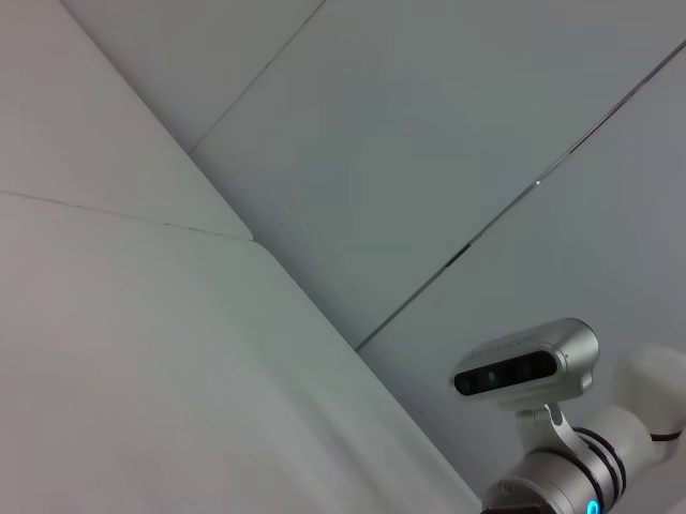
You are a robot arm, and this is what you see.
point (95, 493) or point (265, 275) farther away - Point (265, 275).
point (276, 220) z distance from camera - 936 millimeters.
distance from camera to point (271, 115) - 944 millimeters.
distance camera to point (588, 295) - 792 millimeters.
